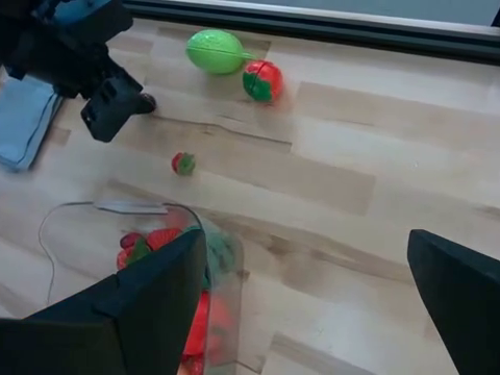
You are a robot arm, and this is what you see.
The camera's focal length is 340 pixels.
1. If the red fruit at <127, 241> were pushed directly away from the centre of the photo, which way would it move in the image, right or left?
left
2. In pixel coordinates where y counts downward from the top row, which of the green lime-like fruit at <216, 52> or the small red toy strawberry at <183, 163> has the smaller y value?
the green lime-like fruit
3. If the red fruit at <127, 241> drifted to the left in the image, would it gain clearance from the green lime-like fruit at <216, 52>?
yes
